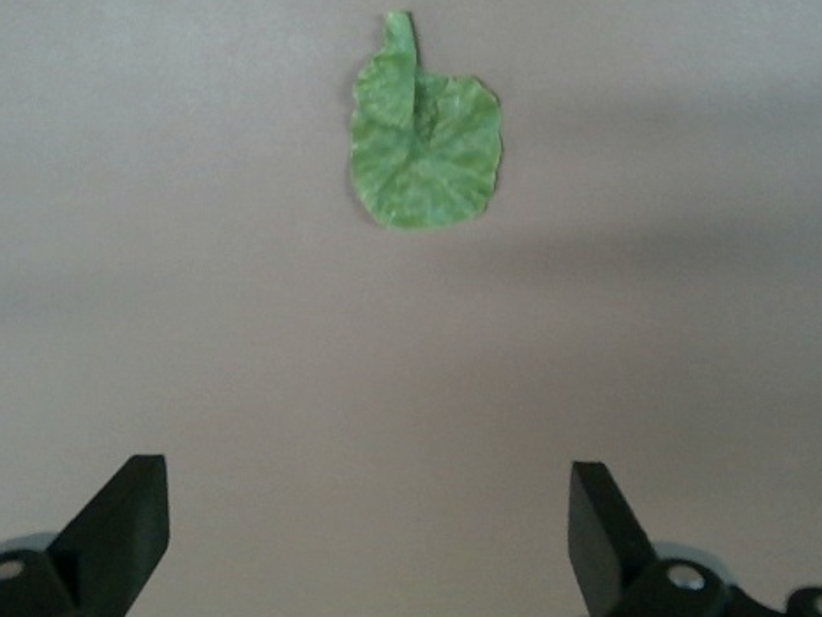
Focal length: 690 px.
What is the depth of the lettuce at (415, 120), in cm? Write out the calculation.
Real size ≈ 10.2 cm
Endpoints: (351, 118), (501, 123)
Size in the image = √((501 - 351)² + (123 - 118)²) = 150 px
Depth = focal length × real size / size in the image = 690 × 10.2 / 150 = 46.9 cm
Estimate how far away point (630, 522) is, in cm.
12.3
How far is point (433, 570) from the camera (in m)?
0.550
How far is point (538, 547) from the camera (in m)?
0.544
